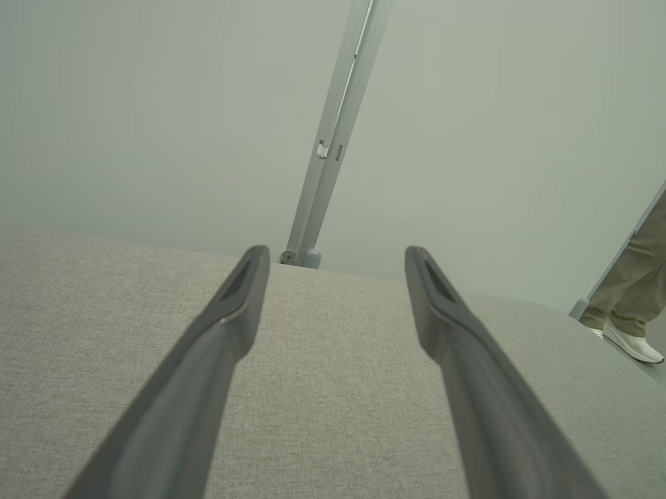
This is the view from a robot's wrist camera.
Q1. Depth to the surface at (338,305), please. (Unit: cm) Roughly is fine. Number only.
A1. 42

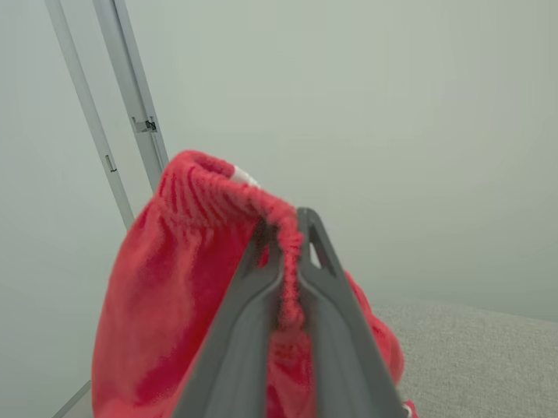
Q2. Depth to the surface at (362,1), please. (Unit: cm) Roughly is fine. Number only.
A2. 53

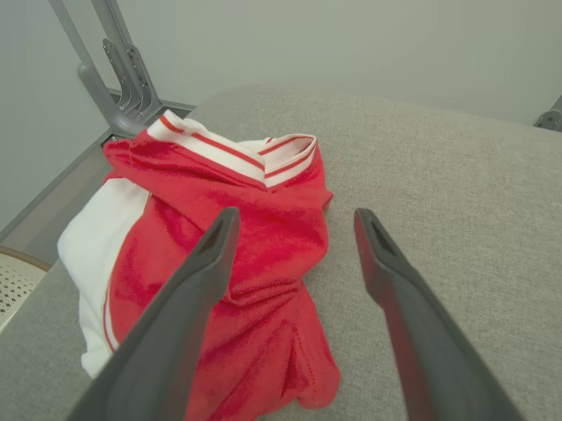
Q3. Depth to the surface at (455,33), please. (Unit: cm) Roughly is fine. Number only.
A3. 48

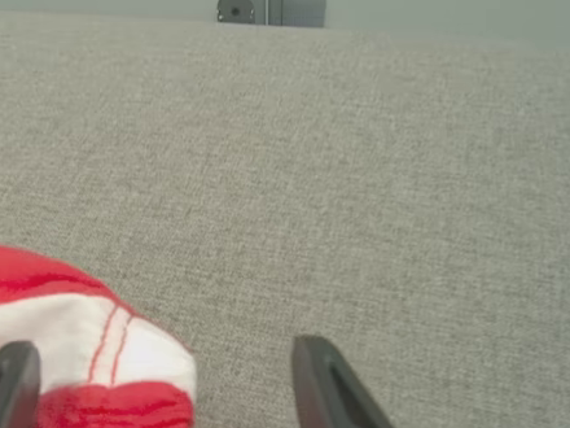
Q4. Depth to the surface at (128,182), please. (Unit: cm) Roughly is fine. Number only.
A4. 23

